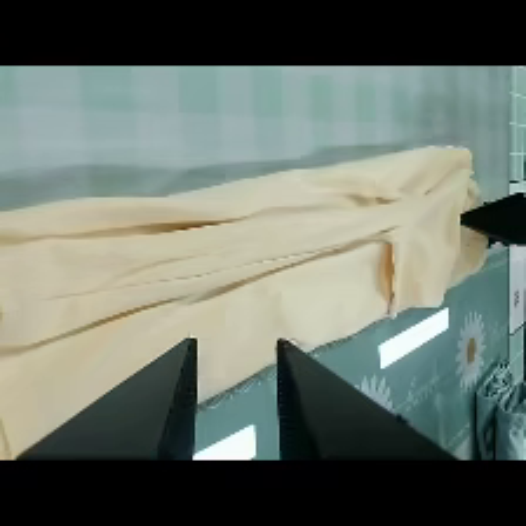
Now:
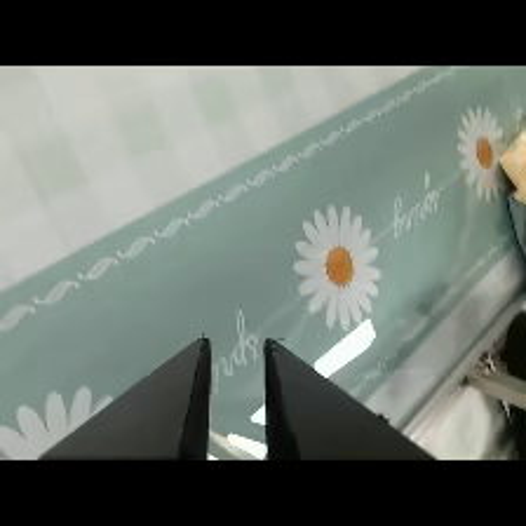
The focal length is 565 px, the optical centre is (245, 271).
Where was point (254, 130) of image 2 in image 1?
[350, 296]
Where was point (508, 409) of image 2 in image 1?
out of view
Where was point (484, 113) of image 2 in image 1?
[483, 314]
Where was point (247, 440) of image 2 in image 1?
out of view
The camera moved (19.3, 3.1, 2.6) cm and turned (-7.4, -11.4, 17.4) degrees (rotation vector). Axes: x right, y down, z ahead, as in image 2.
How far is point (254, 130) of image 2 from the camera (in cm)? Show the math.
In image 1: (350, 296)
Lens distortion: small
Corrected for the turn = (350, 296) rotated by (7.4, 11.4, -17.4) degrees = (463, 170)
Shift in x = 463 - 254 = 209 px
Pixels from centre = 463 - 245 = 218 px
Depth = (focal length · move right - pixels from centre · move ahead) / shift = (565 · 19.3 - 218 · 2.6) / 209 = (10904.5 - 566.8) / 209 = 10337.7 / 209 = 49.5 cm
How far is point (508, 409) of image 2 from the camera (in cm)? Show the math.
In image 1: out of view, so can't triangulate
Estimated depth ≈ 69.0 cm
